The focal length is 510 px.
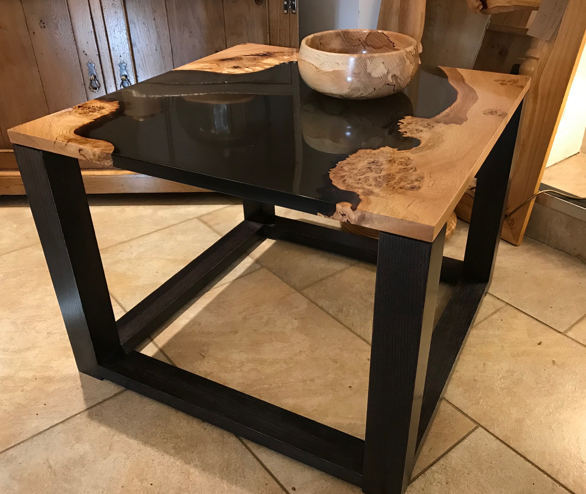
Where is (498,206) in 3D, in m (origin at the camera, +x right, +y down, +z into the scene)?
(0.50, -0.10, 1.25)

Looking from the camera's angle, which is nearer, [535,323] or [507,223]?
[535,323]

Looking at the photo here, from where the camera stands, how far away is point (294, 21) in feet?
5.34

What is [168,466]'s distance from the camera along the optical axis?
96 centimetres

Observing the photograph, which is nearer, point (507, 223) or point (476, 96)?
point (476, 96)

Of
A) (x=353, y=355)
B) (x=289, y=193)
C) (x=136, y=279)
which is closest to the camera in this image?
(x=289, y=193)

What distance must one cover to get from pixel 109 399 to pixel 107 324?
160 millimetres

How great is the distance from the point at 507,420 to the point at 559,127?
105 centimetres

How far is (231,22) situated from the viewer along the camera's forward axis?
1.66 m

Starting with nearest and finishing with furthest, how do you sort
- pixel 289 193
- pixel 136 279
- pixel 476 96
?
pixel 289 193 < pixel 476 96 < pixel 136 279

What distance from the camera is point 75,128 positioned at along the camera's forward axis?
893 millimetres

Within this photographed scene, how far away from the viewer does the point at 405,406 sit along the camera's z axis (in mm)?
773

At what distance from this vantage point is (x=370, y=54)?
3.02 feet

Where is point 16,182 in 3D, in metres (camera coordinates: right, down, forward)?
(-1.01, -0.23, 1.86)

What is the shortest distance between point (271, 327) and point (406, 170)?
0.67 m

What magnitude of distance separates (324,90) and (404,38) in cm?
24

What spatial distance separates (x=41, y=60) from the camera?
168cm

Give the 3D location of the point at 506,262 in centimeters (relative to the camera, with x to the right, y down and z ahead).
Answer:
(64, 5, 152)

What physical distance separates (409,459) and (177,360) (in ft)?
1.90

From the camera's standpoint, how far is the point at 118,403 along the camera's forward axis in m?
1.09

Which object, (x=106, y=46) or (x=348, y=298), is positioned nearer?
(x=348, y=298)

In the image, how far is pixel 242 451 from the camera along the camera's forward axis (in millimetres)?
988

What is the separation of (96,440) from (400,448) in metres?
0.60
